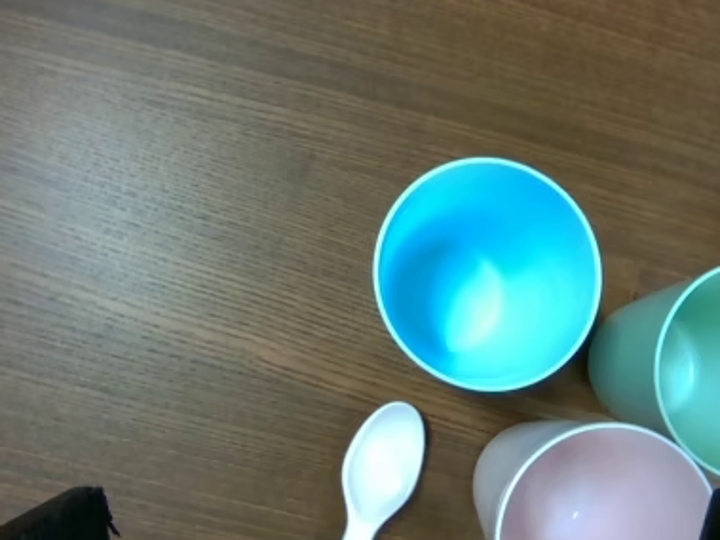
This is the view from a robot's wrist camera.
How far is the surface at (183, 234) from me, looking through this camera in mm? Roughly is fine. 283 millimetres
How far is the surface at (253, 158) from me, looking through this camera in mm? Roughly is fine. 289 millimetres
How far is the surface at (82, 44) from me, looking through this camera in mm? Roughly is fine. 294 millimetres
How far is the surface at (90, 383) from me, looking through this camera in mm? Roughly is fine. 273 millimetres
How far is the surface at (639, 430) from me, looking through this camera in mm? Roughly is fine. 193 millimetres
